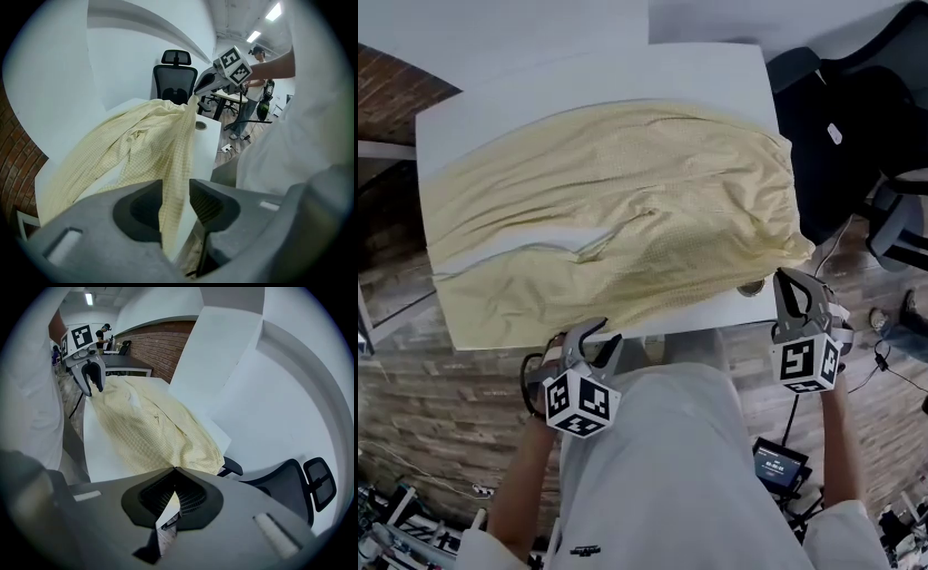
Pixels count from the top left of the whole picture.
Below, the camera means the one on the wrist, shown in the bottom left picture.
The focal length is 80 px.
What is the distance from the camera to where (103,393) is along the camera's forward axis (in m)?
0.327

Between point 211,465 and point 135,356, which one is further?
point 135,356

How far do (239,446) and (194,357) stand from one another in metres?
0.744

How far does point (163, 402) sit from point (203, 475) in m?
0.404

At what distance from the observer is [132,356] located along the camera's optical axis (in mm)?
1345

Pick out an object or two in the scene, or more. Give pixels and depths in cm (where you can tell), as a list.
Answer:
- cloth (149, 425): 28.9 cm
- brick wall (161, 347)

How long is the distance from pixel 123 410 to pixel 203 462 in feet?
1.161

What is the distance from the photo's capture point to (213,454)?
28.0 cm

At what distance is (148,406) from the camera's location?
0.361m

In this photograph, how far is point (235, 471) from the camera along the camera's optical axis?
18.03 inches

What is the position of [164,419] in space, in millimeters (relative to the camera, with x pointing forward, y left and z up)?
(328, 47, 30)

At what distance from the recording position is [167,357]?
855mm

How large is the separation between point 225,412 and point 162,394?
489 mm

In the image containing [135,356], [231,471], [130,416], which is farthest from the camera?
[135,356]

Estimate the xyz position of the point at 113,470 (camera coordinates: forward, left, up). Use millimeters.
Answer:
(161, 155, -108)

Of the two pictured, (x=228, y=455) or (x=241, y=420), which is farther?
(x=228, y=455)

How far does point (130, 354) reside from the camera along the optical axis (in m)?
1.515

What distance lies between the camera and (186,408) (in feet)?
1.535
